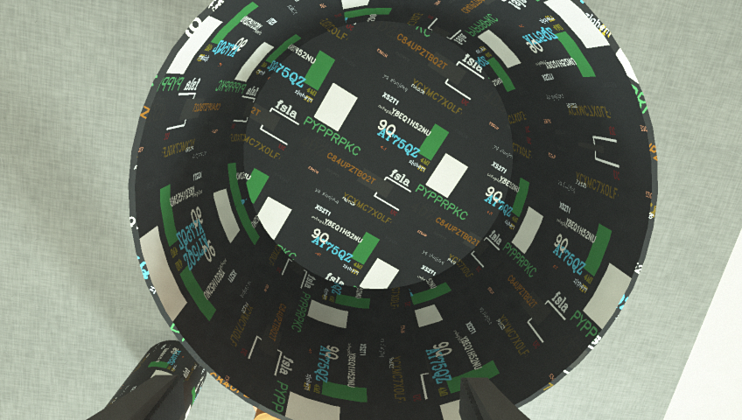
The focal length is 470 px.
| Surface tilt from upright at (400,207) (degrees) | 90 deg |
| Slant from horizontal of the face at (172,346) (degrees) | 90 deg |
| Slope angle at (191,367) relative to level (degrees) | 90 deg |
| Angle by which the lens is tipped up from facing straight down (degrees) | 16 deg |
